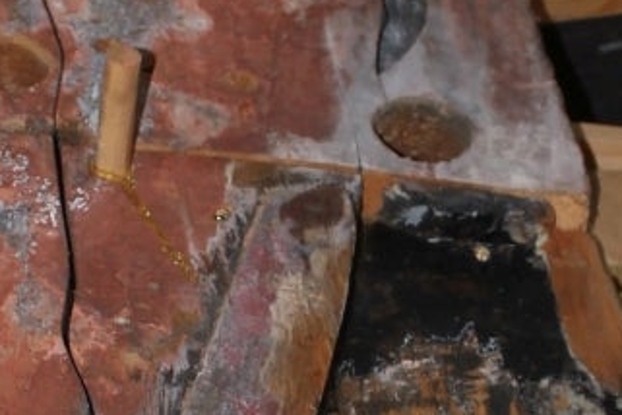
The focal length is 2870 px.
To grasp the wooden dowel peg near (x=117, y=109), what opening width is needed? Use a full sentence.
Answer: The wooden dowel peg near (x=117, y=109) measures 0.02 meters across.
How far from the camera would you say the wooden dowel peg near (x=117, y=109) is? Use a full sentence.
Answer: The range from the camera to the wooden dowel peg near (x=117, y=109) is 1.62 meters.
